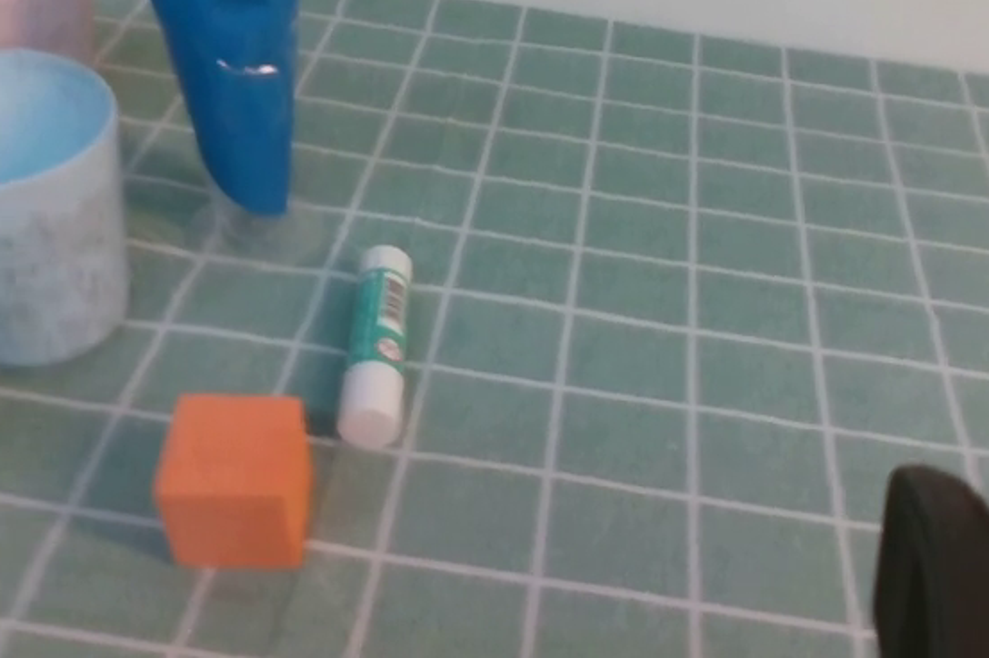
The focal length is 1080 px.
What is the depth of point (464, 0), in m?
0.566
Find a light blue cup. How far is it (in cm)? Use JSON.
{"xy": [42, 210], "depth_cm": 30.5}
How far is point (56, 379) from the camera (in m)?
0.351
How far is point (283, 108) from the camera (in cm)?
36.9
